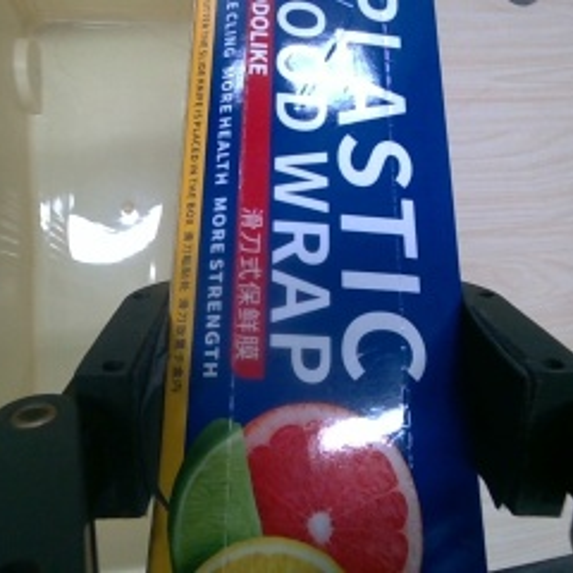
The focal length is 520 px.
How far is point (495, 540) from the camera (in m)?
0.440
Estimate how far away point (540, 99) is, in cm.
45.8
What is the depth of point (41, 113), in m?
0.382
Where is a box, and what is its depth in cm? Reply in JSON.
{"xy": [321, 478], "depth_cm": 8.0}
